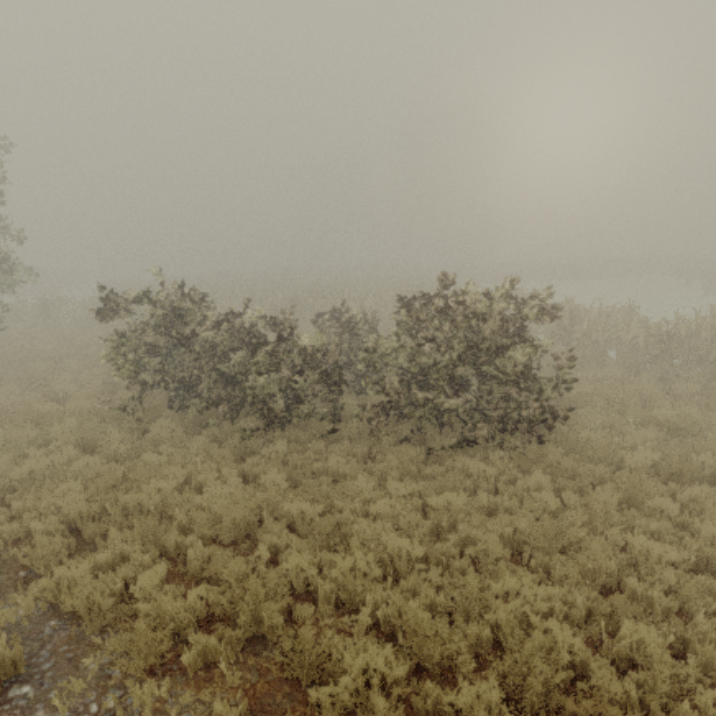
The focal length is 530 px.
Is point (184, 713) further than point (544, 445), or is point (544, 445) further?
point (544, 445)

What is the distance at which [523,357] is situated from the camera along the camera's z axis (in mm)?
10032

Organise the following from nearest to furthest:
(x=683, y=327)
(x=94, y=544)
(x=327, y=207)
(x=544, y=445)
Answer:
(x=94, y=544) < (x=544, y=445) < (x=683, y=327) < (x=327, y=207)

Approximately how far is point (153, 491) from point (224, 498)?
1268 mm

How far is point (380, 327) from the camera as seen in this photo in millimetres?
24555

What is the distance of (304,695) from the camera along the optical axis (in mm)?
5062

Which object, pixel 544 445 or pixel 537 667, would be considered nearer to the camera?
pixel 537 667

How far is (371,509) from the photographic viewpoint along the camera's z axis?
26.7 feet

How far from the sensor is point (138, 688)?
494 centimetres

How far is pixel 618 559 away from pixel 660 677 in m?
2.10

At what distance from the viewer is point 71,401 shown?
14.3 m

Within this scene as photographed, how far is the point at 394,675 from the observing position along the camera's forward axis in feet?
15.8

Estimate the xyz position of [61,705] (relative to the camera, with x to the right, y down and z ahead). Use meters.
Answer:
(-2.96, 3.47, 4.60)

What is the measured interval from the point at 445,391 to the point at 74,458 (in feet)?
25.3

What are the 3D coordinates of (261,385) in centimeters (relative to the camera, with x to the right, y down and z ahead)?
(-203, 60, 1081)

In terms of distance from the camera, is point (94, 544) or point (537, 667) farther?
point (94, 544)

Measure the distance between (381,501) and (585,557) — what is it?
2.93 meters

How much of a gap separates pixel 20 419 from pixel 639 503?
13.3 meters

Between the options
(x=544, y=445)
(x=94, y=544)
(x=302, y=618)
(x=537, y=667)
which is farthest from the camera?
(x=544, y=445)

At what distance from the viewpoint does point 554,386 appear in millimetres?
10321

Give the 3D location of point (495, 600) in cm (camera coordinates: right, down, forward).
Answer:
(159, 286, 607)

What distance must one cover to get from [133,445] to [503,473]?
7.79 metres

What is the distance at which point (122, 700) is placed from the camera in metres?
4.85
